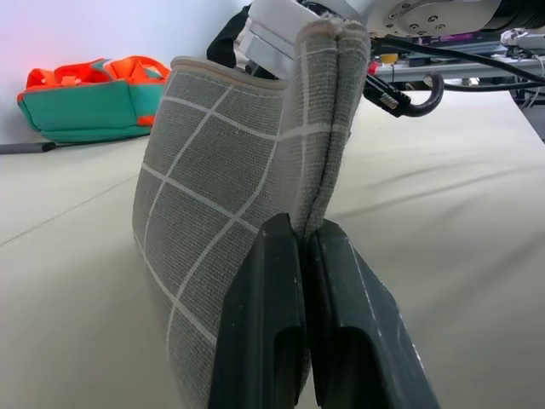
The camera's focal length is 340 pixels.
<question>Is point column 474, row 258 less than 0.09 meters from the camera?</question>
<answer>No</answer>
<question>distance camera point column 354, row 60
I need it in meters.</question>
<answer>I'd estimate 0.080 meters.</answer>
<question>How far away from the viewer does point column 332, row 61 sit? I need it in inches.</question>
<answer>Approximately 3.2 inches.</answer>
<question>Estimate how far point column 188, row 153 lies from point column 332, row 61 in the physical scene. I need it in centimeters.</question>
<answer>They're about 9.4 centimeters apart.</answer>
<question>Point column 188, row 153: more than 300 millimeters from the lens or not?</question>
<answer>No</answer>
